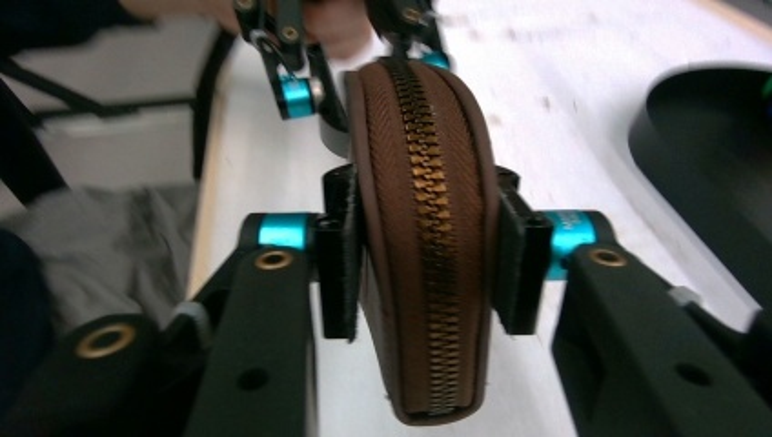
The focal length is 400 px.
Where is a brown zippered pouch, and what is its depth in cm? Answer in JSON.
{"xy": [421, 152], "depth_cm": 8.7}
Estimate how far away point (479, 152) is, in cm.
8.9
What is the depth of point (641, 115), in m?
0.27
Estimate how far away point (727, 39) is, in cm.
38.3
